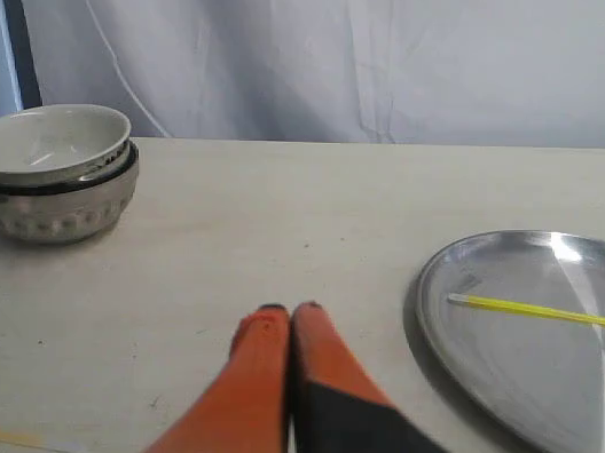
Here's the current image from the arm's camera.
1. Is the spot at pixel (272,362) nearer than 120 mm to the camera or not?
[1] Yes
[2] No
1
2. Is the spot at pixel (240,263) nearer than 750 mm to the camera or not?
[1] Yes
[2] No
1
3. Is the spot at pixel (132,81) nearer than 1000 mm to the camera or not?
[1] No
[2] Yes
2
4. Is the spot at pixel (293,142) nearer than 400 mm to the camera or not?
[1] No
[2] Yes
1
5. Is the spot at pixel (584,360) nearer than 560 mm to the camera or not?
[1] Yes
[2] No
1
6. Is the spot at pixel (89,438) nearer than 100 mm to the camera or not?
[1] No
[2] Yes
1
